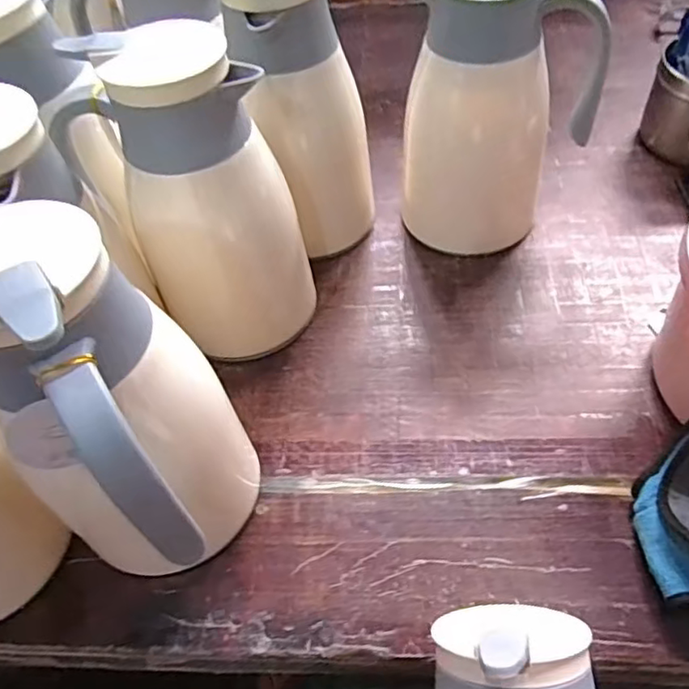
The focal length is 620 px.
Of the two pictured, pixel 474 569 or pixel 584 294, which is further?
pixel 584 294

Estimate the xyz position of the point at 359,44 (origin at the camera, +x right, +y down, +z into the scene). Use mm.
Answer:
(22, -435, 935)

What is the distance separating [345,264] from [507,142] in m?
0.190

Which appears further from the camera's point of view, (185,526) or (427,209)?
(427,209)

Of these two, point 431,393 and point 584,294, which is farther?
point 584,294

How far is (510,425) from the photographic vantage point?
0.507 metres

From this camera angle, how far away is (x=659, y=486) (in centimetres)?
42.7

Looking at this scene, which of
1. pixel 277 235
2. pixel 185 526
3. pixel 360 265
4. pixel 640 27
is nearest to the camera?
pixel 185 526

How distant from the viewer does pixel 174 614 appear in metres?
0.430

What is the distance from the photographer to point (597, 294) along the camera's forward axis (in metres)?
0.590

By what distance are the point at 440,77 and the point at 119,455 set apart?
0.425 m

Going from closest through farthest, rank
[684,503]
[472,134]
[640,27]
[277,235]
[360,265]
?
[684,503] → [277,235] → [472,134] → [360,265] → [640,27]

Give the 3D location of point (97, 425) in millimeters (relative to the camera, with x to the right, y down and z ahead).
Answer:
(-110, 36, 279)

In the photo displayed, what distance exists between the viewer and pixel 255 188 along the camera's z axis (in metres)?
0.488

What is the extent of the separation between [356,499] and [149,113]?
30.9cm

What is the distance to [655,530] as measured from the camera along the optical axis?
16.28 inches

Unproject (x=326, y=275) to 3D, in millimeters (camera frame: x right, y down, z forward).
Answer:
(-17, -68, 634)

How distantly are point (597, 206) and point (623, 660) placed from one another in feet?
1.513

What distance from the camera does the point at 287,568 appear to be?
442 mm

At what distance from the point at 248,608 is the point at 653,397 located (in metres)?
0.360

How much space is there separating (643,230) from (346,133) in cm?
32.2

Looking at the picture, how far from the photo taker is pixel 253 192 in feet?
1.603

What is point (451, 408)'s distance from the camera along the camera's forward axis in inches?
20.43
